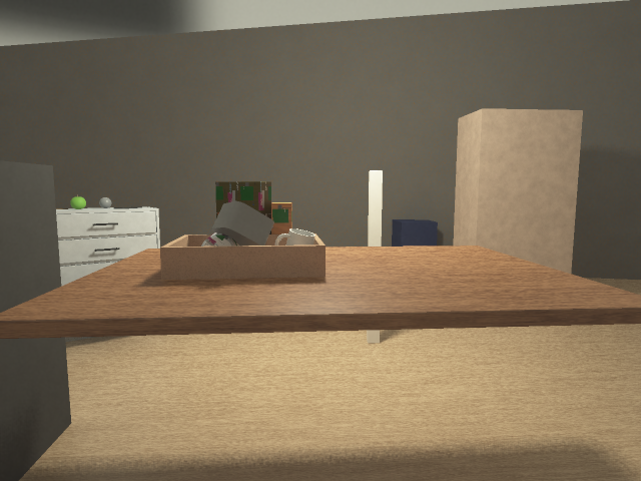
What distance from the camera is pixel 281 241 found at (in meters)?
1.257

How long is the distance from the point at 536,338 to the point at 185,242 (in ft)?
6.981

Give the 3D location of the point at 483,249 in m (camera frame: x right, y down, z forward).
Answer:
(0.568, 0.030, 1.505)

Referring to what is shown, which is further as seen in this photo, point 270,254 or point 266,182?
point 266,182

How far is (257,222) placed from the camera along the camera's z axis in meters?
1.080

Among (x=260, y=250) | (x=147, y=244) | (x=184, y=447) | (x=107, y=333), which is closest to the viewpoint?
(x=107, y=333)

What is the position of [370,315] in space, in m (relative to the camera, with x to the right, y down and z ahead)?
(0.084, 0.126, 0.730)

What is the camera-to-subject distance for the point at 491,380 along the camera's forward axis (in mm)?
1929

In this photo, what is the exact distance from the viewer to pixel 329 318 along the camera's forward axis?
725 mm

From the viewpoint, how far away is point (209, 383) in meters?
1.895

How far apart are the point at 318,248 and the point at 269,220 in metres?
0.164

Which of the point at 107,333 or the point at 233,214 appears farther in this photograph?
the point at 233,214

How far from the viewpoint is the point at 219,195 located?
135.6 cm

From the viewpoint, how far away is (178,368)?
6.733 ft

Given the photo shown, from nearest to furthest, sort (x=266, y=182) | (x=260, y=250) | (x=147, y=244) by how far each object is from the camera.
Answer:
(x=260, y=250), (x=266, y=182), (x=147, y=244)

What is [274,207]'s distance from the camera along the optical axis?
127.9 centimetres

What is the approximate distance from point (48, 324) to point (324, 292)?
0.482 meters

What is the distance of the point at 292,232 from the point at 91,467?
98.4 cm

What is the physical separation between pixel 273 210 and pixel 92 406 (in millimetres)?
1135

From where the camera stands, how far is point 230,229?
3.432ft

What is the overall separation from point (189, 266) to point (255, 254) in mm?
154

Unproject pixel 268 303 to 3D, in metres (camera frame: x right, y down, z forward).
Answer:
(-0.095, 0.115, 0.794)

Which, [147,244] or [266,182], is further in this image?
[147,244]
